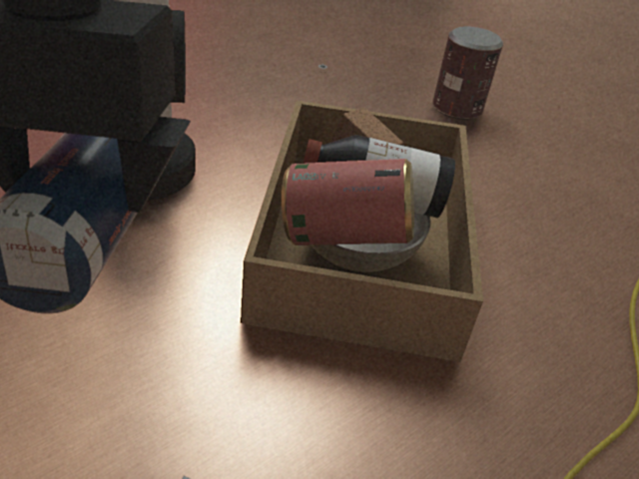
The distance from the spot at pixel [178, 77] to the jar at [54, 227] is 38.7 cm.
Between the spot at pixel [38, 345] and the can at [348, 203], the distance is 28.9 cm.
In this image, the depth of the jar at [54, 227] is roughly 29.8 cm.
